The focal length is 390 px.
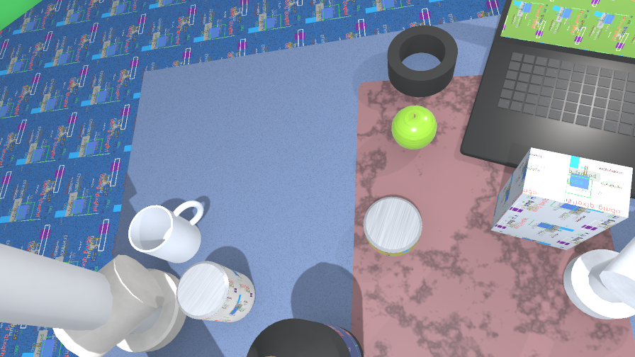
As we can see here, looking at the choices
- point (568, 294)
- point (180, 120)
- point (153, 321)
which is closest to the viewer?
point (568, 294)

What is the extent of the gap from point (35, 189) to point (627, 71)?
1.95 m

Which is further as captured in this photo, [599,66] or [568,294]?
[599,66]

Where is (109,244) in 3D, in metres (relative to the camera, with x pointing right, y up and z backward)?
(-0.775, -0.244, -1.458)

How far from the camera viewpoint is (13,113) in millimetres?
1812

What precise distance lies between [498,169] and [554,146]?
0.284ft

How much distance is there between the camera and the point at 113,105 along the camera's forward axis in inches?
67.45

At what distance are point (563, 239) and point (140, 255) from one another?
645mm

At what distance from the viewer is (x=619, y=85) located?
1.994 ft

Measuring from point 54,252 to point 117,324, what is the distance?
1245 mm

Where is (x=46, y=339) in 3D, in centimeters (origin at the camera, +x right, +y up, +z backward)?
(-94.4, -56.1, -136.3)

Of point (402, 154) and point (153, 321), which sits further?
point (402, 154)

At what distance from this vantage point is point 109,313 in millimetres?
489

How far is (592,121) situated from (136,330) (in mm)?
742

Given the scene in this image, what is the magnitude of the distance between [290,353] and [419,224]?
31.8 cm

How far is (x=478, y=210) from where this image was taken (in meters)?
0.59

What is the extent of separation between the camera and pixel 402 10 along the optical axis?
1.61 m

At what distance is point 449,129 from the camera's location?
2.123 ft

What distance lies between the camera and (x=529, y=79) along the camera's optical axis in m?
0.64

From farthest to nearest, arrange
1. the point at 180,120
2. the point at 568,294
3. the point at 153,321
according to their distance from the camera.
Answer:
1. the point at 180,120
2. the point at 153,321
3. the point at 568,294

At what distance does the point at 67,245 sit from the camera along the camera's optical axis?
4.888 ft

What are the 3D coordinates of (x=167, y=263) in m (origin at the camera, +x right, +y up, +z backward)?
(-0.250, -0.142, -0.653)

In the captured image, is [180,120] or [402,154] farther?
[180,120]
